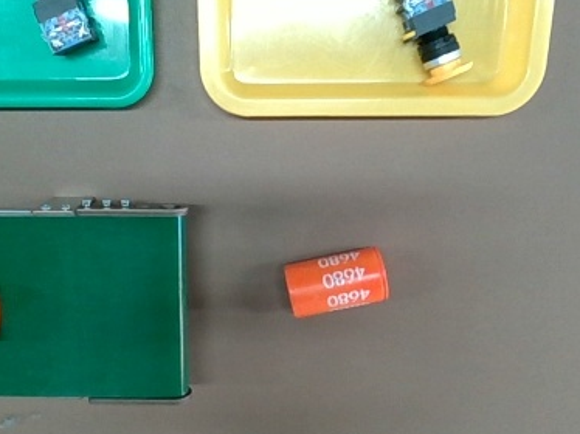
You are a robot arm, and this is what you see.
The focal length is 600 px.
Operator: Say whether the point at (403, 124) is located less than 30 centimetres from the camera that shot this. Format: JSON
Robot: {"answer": false}
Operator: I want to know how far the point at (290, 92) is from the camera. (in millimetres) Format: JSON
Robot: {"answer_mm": 486}
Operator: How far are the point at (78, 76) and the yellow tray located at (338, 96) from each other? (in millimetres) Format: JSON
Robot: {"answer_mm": 210}
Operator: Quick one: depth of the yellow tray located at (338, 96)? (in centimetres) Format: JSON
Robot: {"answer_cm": 48.2}
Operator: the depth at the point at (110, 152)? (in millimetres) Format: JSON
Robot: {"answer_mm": 498}
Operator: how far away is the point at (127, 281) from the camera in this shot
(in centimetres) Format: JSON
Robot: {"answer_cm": 45.2}
